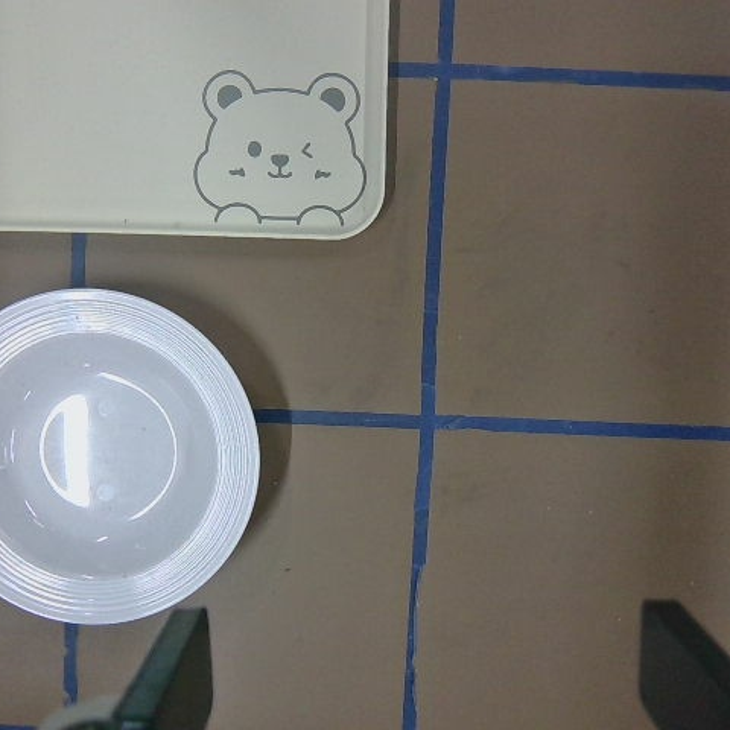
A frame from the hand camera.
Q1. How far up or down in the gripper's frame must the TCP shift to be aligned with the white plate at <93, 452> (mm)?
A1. down by 33

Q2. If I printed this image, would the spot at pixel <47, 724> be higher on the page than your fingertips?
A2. no

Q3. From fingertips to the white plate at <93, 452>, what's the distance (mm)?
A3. 389

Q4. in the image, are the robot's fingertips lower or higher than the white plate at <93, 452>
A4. lower

